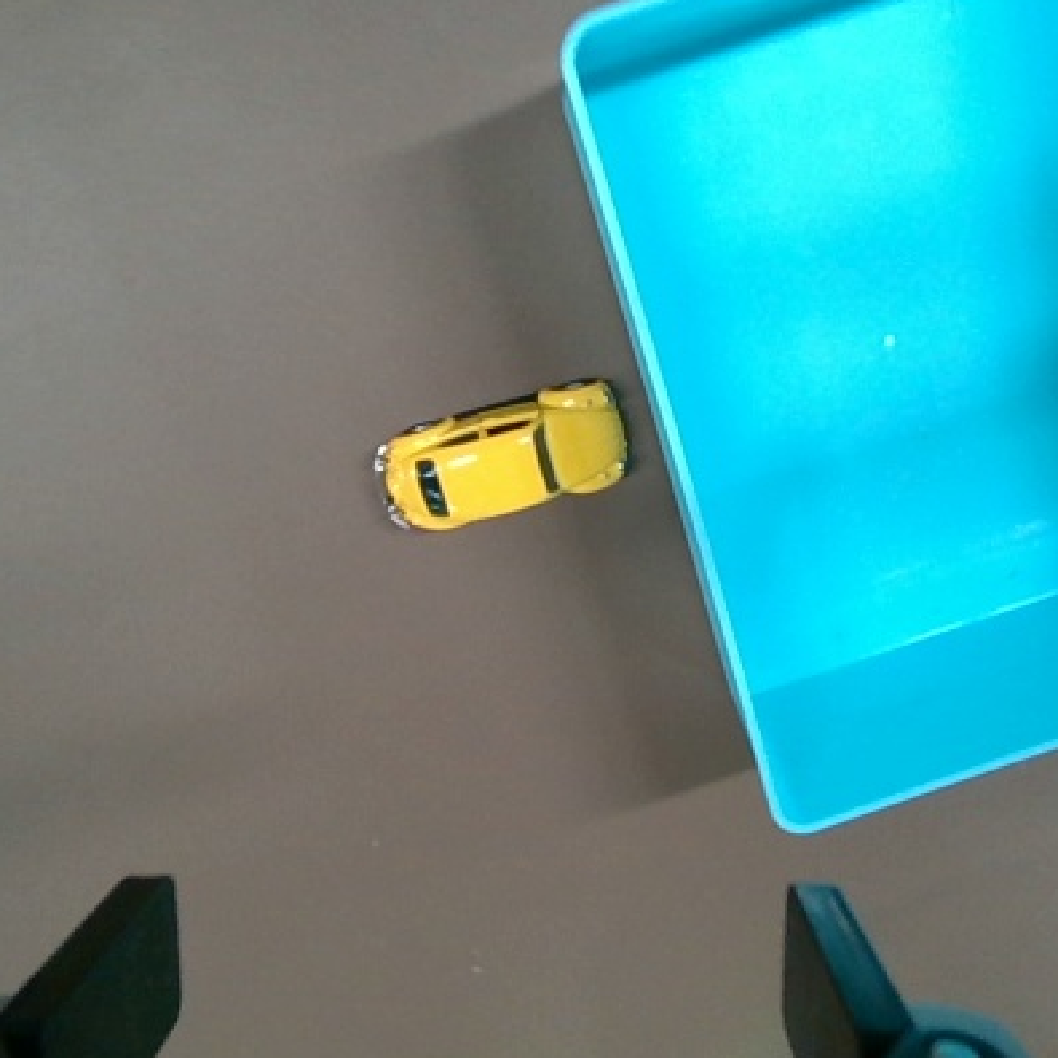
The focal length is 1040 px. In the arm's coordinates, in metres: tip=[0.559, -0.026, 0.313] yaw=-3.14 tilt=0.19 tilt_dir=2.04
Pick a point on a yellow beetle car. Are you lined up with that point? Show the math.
Yellow beetle car: pixel (496, 459)
Going straight down, the gripper lands at: (468, 475)
Offset right in the picture ≈ 0.013 m
Offset up in the picture ≈ 0.007 m
Picture right, in the arm's axes = (cos(yaw), sin(yaw)) = (cos(-3.14), sin(-3.14)) = (-1.000, -0.002)
Picture up, in the arm's axes = (-sin(yaw), cos(yaw)) = (0.002, -1.000)
Move = offset right * picture right + offset up * picture up = 0.013 * (-1.000, -0.002) + 0.007 * (0.002, -1.000) = (-0.013, -0.007) m
Target = tip + move = (0.559, -0.026) + (-0.013, -0.007) = (0.546, -0.033) m
Length of the move = sqrt((-0.013)^2 + (-0.007)^2) = 0.015 m
Lined up (within 0.02 m)? 0.015 < 0.02, so yes
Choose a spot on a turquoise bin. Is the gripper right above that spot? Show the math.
Turquoise bin: pixel (944, 170)
Going straight down, the gripper lands at: (468, 475)
Offset right in the picture ≈ 0.211 m
Offset up in the picture ≈ 0.126 m
Picture right, in the arm's axes = (cos(yaw), sin(yaw)) = (cos(-3.14), sin(-3.14)) = (-1.000, -0.002)
Picture up, in the arm's axes = (-sin(yaw), cos(yaw)) = (0.002, -1.000)
Move = offset right * picture right + offset up * picture up = 0.211 * (-1.000, -0.002) + 0.126 * (0.002, -1.000) = (-0.211, -0.126) m
Target = tip + move = (0.559, -0.026) + (-0.211, -0.126) = (0.348, -0.152) m
Length of the move = sqrt((-0.211)^2 + (-0.126)^2) = 0.246 m
Lined up (within 0.02 m)? 0.246 >= 0.02, so no
